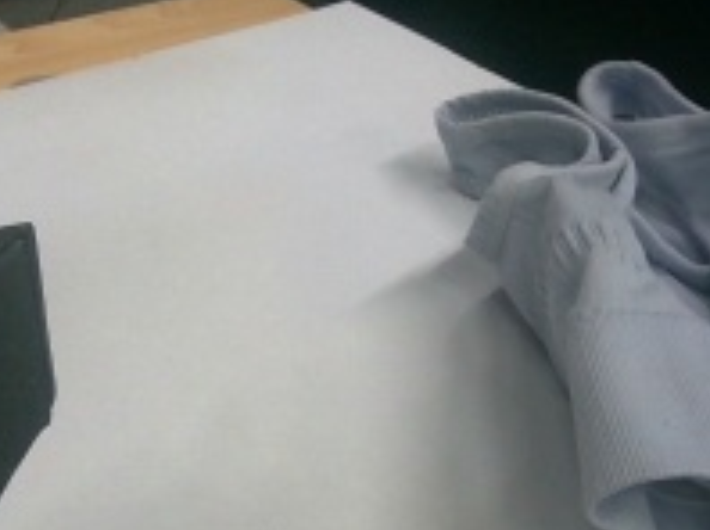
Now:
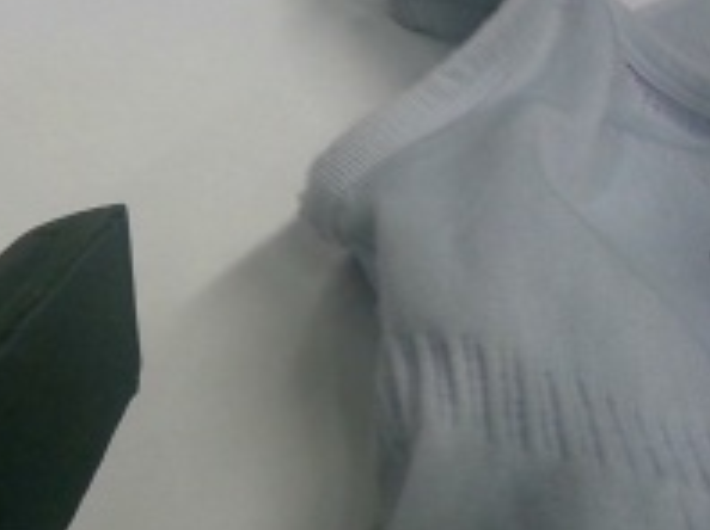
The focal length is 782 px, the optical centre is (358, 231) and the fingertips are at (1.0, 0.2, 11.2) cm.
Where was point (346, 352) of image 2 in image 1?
[490, 352]
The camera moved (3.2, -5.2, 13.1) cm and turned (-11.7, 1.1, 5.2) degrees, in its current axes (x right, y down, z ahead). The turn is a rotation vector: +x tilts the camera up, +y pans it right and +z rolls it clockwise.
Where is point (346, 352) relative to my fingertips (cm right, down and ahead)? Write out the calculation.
In image 1: (490, 352)
Lens distortion: small
Without the rotation = (490, 352) rotated by (11.7, -1.1, -5.2) degrees = (477, 180)
Shift in y = 180 − 352 = -172 px
Pixels from centre = 180 − 231 = -51 px
Depth = (focal length × move down − pixels from centre × move ahead) ÷ shift = (782 × (-5.2) − (-51) × 13.1) ÷ (-172) = (-4066.4 − (-668.1)) ÷ (-172) = -3398.3 ÷ (-172) = 19.8 cm
Right of the camera = (x − centre x) × depth ÷ focal length = (346 − 358) × 19.8 ÷ 782 = -0.3 cm
Down from the camera = (y − centre y) × depth ÷ focal length = (352 − 231) × 19.8 ÷ 782 = 3.1 cm
Offset = (right, down, depth) − fingertips = (-0.3, 3.1, 19.8) − (1.0, 0.2, 11.2) = (-1.3, 2.9, 8.6) cm
Would closing now pinch that exact spot? no
